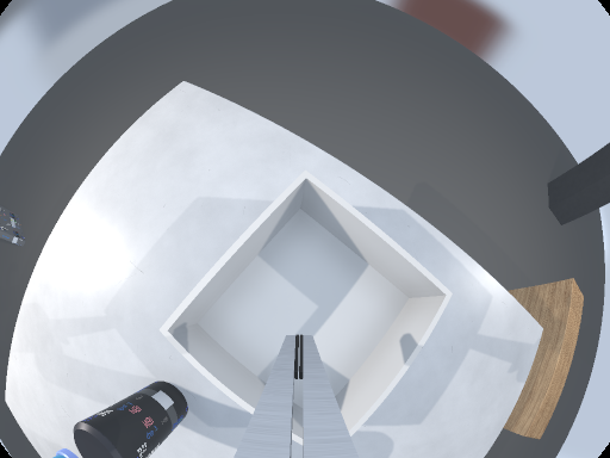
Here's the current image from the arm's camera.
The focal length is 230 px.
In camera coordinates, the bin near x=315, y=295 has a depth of 0.230 metres.
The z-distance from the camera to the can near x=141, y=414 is 0.109 metres.
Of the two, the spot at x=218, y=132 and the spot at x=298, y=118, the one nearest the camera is the spot at x=218, y=132.
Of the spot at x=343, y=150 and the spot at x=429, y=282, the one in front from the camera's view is the spot at x=429, y=282.
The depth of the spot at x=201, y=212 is 0.247 metres.
